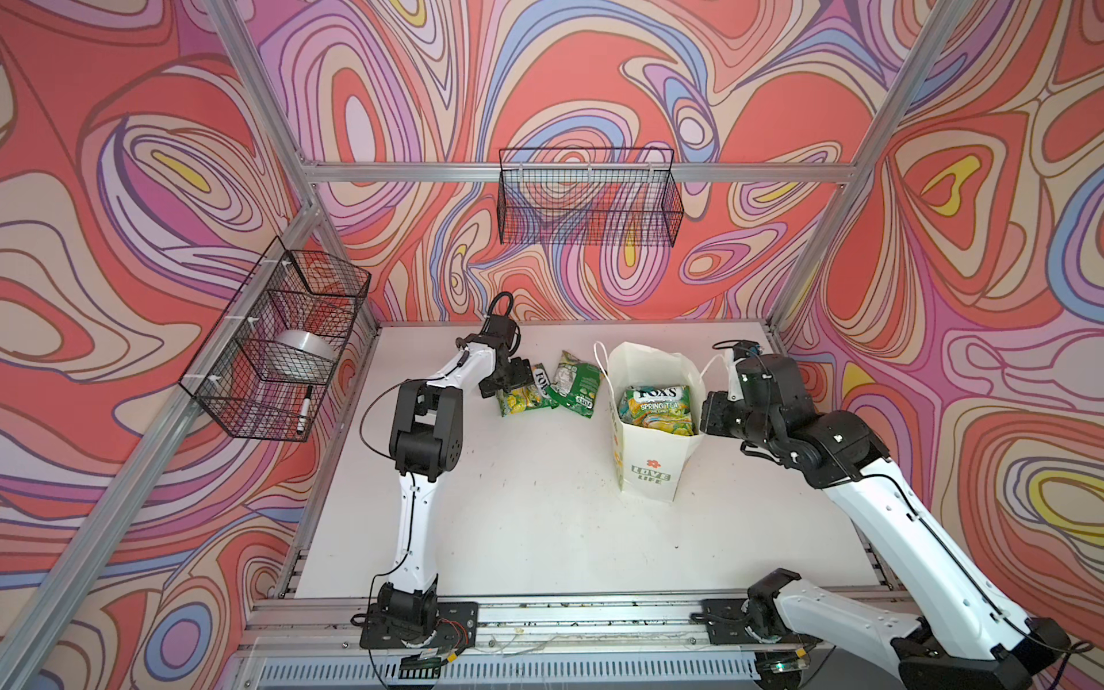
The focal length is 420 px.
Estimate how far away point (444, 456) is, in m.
0.60
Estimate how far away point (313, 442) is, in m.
0.98
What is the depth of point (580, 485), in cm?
91.8
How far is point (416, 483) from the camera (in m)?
0.62
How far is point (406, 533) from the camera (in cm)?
63.0
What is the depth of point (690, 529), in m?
0.86
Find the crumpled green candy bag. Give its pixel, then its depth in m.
(575, 386), 1.045 m
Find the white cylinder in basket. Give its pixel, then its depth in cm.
(296, 348), 69.9 cm
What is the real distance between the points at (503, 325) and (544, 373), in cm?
24.8
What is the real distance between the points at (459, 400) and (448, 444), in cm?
6.5
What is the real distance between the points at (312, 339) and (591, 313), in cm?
75.9
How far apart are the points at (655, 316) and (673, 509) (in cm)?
60.0
